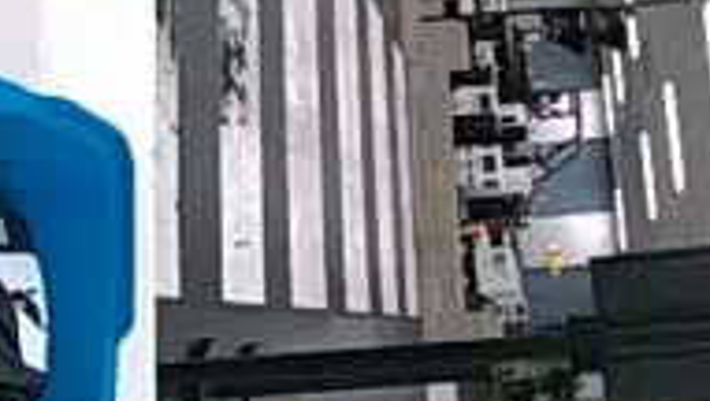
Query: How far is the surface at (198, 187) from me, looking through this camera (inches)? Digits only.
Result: 104.2
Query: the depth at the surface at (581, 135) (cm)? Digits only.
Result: 772.0
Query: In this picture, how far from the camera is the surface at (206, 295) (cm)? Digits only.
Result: 265.3
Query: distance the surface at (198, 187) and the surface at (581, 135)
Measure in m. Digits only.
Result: 5.787
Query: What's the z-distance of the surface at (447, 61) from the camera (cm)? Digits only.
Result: 725.6
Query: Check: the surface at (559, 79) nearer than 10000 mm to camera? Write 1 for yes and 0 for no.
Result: 1
